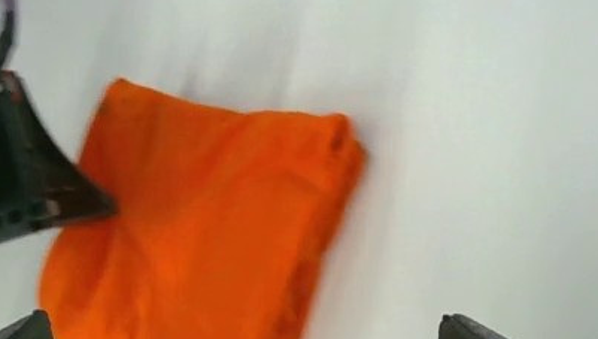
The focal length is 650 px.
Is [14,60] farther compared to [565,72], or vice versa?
[14,60]

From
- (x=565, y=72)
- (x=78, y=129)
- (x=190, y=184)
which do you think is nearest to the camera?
(x=565, y=72)

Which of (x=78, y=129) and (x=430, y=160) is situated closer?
(x=430, y=160)

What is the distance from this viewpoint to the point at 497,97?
372 millimetres

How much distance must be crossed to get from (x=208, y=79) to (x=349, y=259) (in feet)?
0.704

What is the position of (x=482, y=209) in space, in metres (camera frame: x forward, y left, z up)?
(0.349, -0.097, -0.022)

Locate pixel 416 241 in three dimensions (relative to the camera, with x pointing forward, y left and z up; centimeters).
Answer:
(36.3, -6.5, -4.1)

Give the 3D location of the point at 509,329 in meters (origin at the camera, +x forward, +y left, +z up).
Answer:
(0.316, -0.103, -0.079)

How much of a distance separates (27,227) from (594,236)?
0.318 m

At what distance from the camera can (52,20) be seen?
2.362 ft

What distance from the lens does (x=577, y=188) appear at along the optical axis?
32.6 cm

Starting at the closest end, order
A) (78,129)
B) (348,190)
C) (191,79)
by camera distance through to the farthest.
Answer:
(348,190)
(191,79)
(78,129)

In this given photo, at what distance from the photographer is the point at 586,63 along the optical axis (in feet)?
1.152

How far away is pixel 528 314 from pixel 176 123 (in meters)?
0.282

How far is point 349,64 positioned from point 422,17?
0.180ft

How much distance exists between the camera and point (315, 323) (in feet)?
1.237

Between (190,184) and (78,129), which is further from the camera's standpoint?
(78,129)

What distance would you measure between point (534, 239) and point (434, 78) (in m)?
0.122

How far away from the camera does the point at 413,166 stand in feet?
1.260

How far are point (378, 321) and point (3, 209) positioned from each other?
0.236 metres

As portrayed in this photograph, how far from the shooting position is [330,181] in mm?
390

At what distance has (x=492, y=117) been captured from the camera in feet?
1.209

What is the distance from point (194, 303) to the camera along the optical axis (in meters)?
0.408
